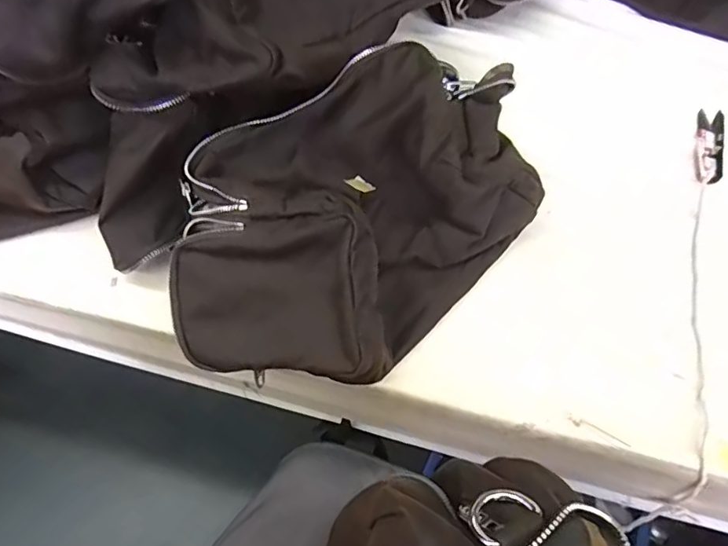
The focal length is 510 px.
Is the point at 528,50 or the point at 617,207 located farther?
the point at 528,50

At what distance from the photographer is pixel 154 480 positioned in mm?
1113

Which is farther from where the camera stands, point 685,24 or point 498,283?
point 685,24

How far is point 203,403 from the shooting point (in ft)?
3.73

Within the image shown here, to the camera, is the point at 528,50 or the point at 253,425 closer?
the point at 528,50

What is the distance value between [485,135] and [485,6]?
0.943 ft

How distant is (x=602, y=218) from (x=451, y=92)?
18.6 centimetres

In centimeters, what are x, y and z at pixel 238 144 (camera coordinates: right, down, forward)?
(-9.2, -9.4, 37.7)

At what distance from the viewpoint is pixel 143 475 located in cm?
110.9

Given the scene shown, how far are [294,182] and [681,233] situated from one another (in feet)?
1.05

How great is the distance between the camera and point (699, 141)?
0.48 m

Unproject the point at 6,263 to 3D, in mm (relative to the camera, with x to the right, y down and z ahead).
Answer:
(-308, -8, 435)

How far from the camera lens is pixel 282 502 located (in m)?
0.42

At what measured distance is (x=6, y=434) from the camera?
1.02 metres

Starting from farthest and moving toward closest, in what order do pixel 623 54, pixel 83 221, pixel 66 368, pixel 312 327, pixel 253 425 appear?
1. pixel 253 425
2. pixel 66 368
3. pixel 623 54
4. pixel 83 221
5. pixel 312 327

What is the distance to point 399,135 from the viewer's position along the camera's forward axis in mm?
371

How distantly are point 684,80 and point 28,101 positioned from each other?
602 mm

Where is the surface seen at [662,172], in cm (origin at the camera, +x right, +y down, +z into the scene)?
(26.1, -8.8, 46.0)

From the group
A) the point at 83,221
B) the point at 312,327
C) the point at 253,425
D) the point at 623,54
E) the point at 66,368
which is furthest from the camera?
the point at 253,425

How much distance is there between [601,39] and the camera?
0.58 metres

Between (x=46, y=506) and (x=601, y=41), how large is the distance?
1.27 meters

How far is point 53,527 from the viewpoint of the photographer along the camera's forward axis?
104.5cm

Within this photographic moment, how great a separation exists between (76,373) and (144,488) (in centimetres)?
29.6
